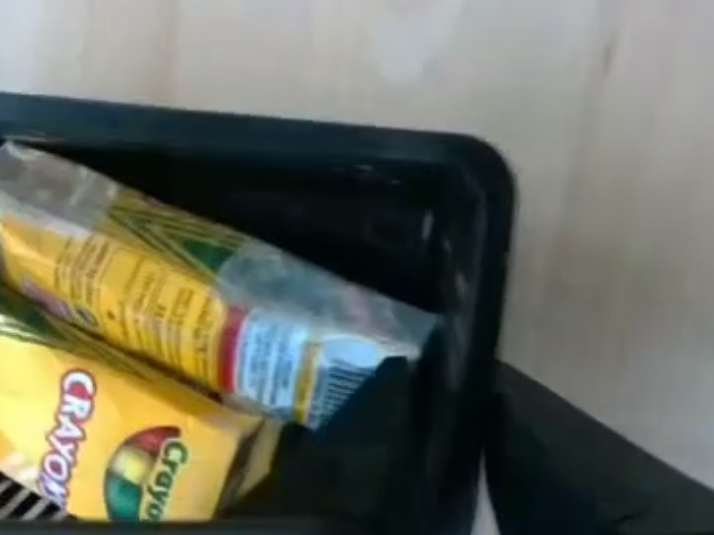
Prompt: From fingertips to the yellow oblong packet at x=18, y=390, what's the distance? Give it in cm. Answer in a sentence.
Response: It's 8.5 cm.

